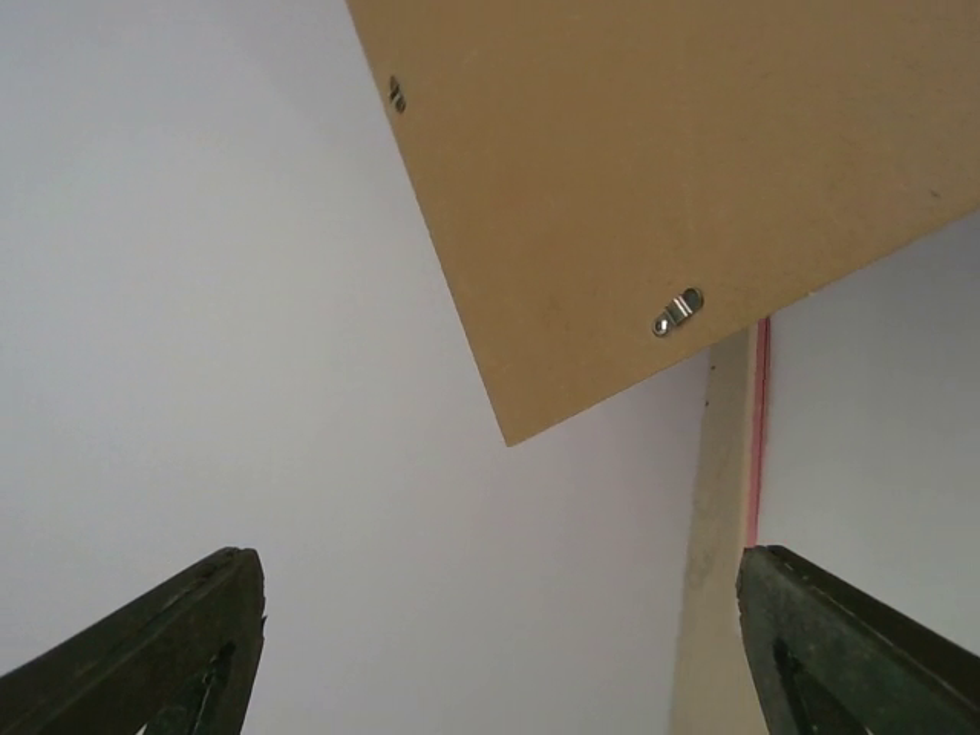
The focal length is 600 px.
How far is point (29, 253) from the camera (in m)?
0.501
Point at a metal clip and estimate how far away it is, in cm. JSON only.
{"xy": [689, 302], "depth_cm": 20.3}
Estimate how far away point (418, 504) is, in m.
0.609
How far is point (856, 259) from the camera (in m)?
0.165
